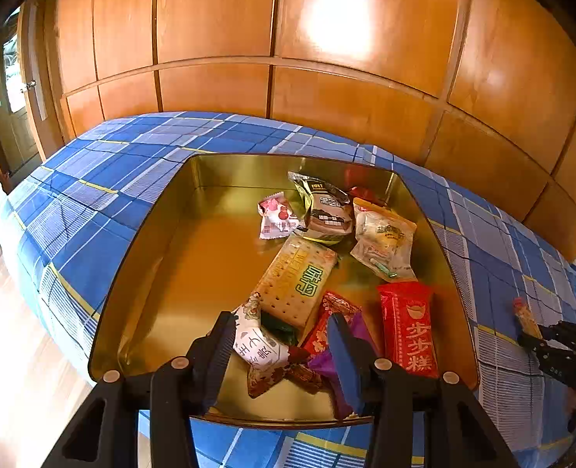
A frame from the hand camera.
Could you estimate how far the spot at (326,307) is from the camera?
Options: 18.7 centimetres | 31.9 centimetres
18.7 centimetres
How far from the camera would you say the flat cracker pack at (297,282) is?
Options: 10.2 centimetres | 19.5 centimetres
19.5 centimetres
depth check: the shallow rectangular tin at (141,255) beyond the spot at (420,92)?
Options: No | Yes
No
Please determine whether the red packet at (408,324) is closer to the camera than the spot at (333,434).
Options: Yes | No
No
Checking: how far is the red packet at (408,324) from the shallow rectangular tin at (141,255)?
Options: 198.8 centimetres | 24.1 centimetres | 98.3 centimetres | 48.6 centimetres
24.1 centimetres
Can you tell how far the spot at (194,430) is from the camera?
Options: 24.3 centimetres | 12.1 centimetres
12.1 centimetres
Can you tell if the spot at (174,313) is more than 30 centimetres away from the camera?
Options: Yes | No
No
